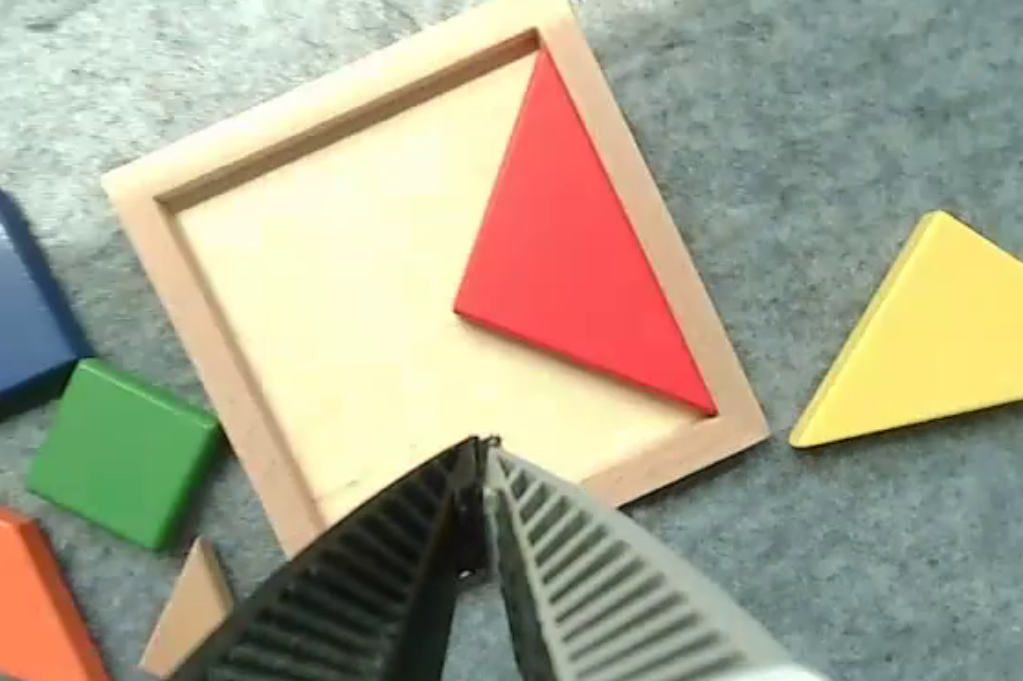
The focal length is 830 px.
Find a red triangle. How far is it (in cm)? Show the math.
Position in the image: (573, 252)
Edge pixels: (459, 313), (633, 230)
Apparent span = √((633 - 459)² + (313 - 230)²) = 193 px
Physical span ≈ 4.7 cm
Depth = focal length · physical span / apparent span = 830 · 4.7 / 193 = 20.2 cm
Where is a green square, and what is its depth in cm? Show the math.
Position in the image: (123, 452)
Edge pixels: (54, 419), (195, 490)
Apparent span = √((195 - 54)² + (490 - 419)²) = 158 px
Physical span ≈ 3.7 cm
Depth = focal length · physical span / apparent span = 830 · 3.7 / 158 = 19.4 cm
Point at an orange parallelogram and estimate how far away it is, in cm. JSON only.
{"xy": [4, 590], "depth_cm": 19.7}
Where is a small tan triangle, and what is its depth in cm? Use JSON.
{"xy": [190, 608], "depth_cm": 20.0}
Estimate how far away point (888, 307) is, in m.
0.205
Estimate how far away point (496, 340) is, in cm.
20.9
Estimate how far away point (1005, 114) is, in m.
0.215
